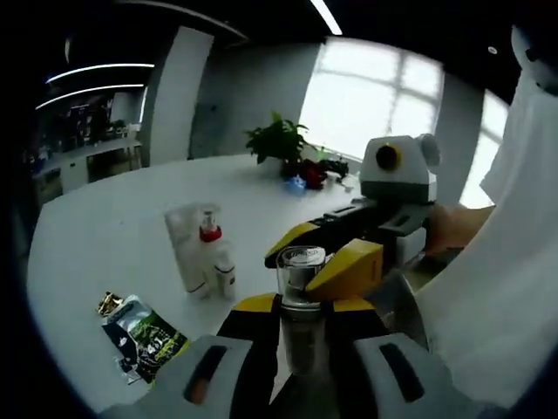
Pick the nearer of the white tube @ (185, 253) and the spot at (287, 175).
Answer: white tube @ (185, 253)
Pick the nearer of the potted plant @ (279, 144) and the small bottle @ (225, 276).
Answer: small bottle
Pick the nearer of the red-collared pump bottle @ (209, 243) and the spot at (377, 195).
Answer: spot at (377, 195)
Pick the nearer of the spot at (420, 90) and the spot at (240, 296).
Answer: spot at (240, 296)
